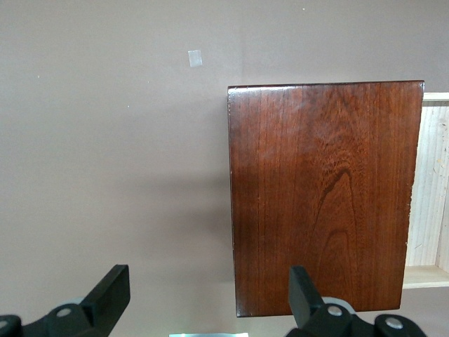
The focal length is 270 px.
Q: The dark-brown wooden box at column 323, row 154, left or right of the fingertips, and how much (m)? Leave out the unit. Count right as positive.
A: 0.141
Q: Please tell me the depth of the dark-brown wooden box at column 323, row 154 as seen from the camera. [m] Leave out the unit.
A: 0.367
Q: you need to point at the dark-brown wooden box at column 323, row 154 - up or down in your camera picture?
A: up
